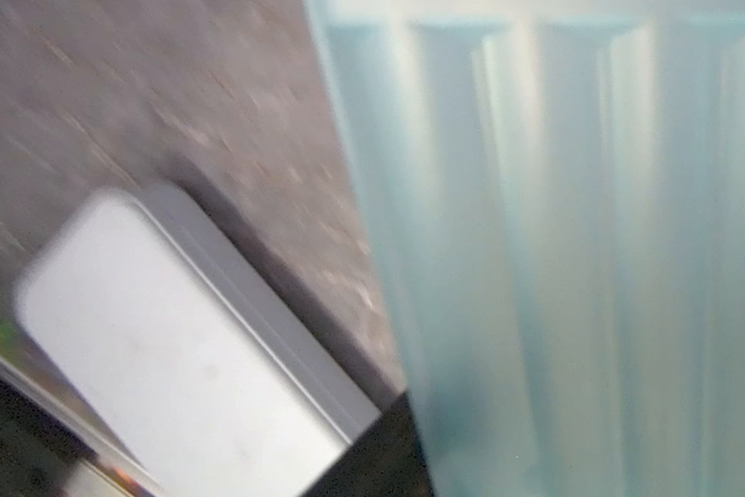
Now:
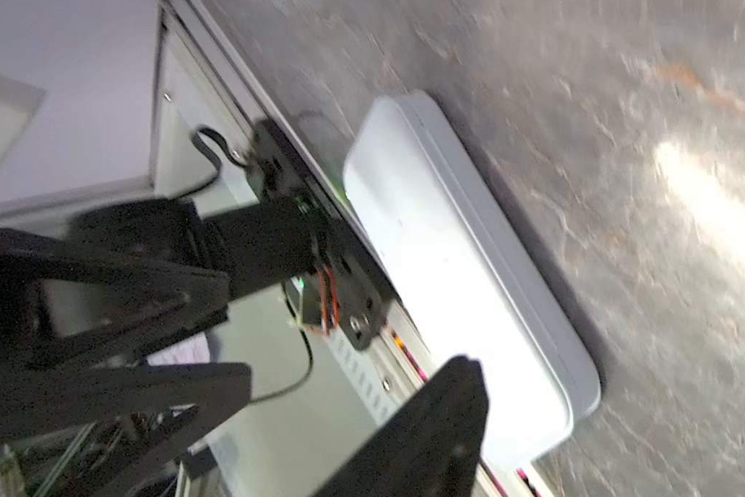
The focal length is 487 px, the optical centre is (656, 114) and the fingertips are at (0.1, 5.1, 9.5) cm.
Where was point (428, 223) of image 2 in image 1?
[185, 331]
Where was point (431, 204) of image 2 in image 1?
[192, 308]
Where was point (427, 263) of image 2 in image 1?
[181, 383]
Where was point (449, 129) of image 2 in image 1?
[208, 221]
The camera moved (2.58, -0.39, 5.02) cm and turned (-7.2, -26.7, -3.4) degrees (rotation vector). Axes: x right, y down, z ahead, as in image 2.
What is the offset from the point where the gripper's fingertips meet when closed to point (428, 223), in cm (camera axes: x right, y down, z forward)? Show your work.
Same point in image 1: (185, 331)
Lens distortion: small
Corrected for the turn = (185, 331) rotated by (7.2, 26.7, 3.4) degrees = (506, 203)
Parallax in x = 506 - 428 = 78 px
Pixels from centre = 506 - 656 = -150 px
Depth = (focal length × move right - pixels from centre × move ahead) / parallax = (487 × 2.58 - (-150) × 5.02) / 78 = (1256.46 - (-753)) / 78 = 2009.46 / 78 = 25.8 cm
Right of the camera ≈ -12.1 cm
Down from the camera ≈ 5.4 cm
Offset = (right, down, depth) - fingertips = (-12.1, 5.4, 25.8) - (0.1, 5.1, 9.5) = (-12.2, 0.3, 16.3) cm
Between the fingers? no
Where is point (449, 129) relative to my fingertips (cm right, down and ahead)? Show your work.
Same point in image 1: (208, 221)
Lens distortion: small
Corrected for the turn = (208, 221) rotated by (7.2, 26.7, 3.4) degrees = (518, 126)
Parallax in x = 518 - 449 = 69 px
Pixels from centre = 518 - 656 = -138 px
Depth = (focal length × move right - pixels from centre × move ahead) / parallax = (487 × 2.58 - (-138) × 5.02) / 69 = (1256.46 - (-692.76)) / 69 = 1949.22 / 69 = 28.2 cm
Right of the camera = (x - centre x) × depth / focal length = (449 - 656) × 28.2 / 487 = -12.0 cm
Down from the camera = (y - centre y) × depth / focal length = (129 - 114) × 28.2 / 487 = 0.9 cm
Offset = (right, down, depth) - fingertips = (-12.0, 0.9, 28.2) - (0.1, 5.1, 9.5) = (-12.1, -4.2, 18.7) cm
Between the fingers? no
